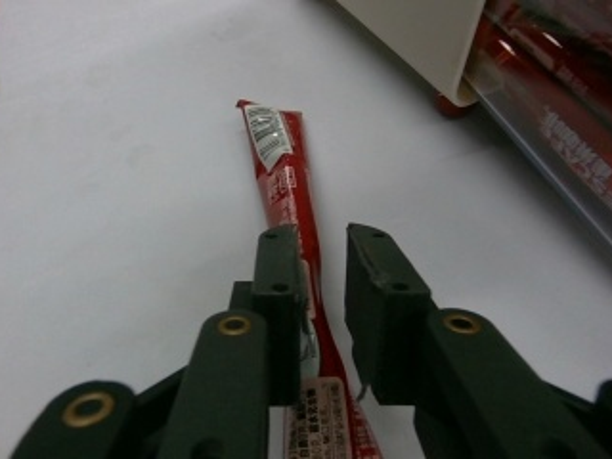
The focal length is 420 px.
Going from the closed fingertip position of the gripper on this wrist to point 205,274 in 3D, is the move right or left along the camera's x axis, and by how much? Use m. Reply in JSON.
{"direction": "left", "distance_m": 0.037}

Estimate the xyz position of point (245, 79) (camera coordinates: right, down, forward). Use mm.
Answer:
(-27, -68, 187)

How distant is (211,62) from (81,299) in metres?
0.126

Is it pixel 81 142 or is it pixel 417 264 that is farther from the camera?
pixel 81 142

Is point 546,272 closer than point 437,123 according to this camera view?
Yes

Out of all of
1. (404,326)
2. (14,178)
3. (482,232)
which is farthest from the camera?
(14,178)

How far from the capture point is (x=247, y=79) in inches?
7.37

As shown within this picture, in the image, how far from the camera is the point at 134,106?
180 millimetres

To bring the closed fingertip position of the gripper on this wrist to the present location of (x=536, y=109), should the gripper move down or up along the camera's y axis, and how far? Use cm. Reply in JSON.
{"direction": "up", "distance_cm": 4.2}

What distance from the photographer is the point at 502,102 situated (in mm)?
130

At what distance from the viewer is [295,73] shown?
188 mm

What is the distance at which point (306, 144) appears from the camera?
0.161m

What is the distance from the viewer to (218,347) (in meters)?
0.064

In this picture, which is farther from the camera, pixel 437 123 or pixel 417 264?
pixel 437 123

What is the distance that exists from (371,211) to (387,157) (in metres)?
0.026

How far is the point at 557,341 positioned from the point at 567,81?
6.8cm

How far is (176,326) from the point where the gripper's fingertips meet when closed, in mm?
48

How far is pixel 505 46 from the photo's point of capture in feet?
0.395

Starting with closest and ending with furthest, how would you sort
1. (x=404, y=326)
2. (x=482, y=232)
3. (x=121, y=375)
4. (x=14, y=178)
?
(x=404, y=326) < (x=121, y=375) < (x=482, y=232) < (x=14, y=178)

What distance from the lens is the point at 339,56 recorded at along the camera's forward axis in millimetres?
194

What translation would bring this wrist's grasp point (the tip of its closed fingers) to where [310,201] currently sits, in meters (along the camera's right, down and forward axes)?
(-0.004, -0.016, 0.009)

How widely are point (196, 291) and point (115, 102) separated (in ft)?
0.355

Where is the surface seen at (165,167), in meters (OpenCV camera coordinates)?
(-0.054, -0.024, 0.158)

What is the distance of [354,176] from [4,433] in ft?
0.423

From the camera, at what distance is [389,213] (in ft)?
0.462

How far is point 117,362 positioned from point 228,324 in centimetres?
6.3

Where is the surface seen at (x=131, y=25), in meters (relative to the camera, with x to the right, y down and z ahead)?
(-0.095, -0.111, 0.221)
